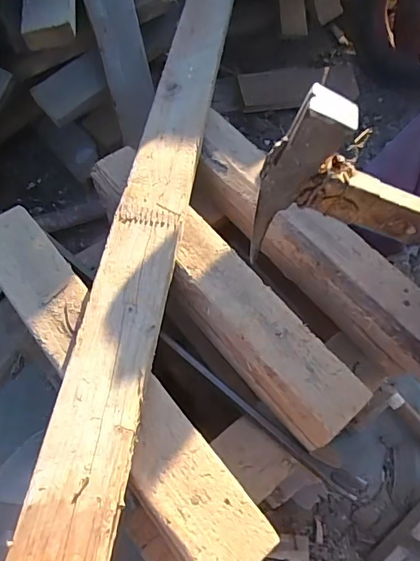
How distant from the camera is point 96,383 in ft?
1.540

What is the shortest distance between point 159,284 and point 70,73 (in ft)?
1.777

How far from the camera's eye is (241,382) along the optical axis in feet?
1.888

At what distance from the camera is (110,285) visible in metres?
0.526

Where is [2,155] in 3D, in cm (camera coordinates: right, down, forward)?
(-46.6, -27.9, 97.6)

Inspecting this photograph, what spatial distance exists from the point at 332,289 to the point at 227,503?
309 millimetres

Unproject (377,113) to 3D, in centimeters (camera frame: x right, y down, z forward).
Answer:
(44.4, -44.3, 122.6)

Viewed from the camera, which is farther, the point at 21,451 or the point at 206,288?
the point at 21,451

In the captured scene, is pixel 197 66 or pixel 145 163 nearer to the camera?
pixel 145 163

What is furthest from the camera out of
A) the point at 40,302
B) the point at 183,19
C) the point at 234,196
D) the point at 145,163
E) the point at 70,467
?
the point at 183,19

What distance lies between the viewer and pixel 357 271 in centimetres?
62.1

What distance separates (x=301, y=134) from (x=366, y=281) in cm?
38.9

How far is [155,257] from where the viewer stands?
548 mm

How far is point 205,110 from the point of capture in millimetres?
720

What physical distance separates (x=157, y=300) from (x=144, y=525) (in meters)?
0.260

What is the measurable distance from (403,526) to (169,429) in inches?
19.61

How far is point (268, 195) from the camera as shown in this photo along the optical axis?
309 mm

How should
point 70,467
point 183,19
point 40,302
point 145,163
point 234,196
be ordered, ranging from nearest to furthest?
point 70,467 → point 40,302 → point 145,163 → point 234,196 → point 183,19

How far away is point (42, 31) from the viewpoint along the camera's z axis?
685 millimetres

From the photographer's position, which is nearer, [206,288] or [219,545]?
[219,545]

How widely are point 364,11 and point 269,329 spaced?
3.586 ft

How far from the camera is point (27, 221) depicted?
0.605 m

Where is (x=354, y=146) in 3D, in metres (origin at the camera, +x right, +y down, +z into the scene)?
(0.361, -0.336, 1.155)
